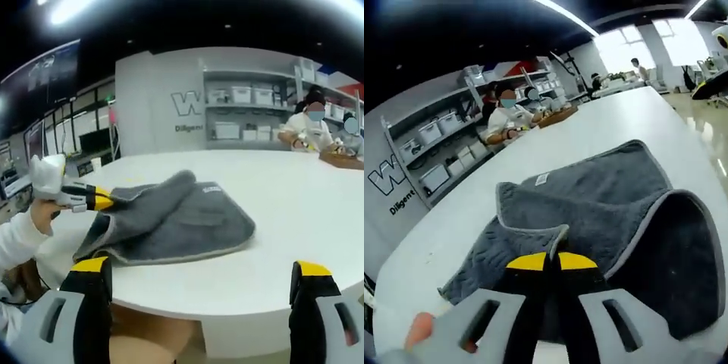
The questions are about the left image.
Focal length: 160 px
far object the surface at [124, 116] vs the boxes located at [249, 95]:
the surface at [124, 116]
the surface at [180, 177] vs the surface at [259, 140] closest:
the surface at [180, 177]
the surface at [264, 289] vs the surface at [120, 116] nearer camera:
the surface at [264, 289]
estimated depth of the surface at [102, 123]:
3.42 m
